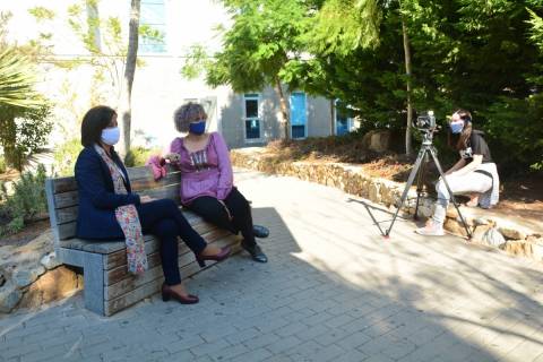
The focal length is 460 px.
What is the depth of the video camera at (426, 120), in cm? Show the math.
Opposite edges: (415, 124), (436, 125)
Real size ≈ 25.0 cm
Size in pixels = √((436 − 415)² + (125 − 124)²) = 21 px
Depth = focal length × real size ÷ size in pixels = 460 × 25.0 ÷ 21 = 547.6 cm
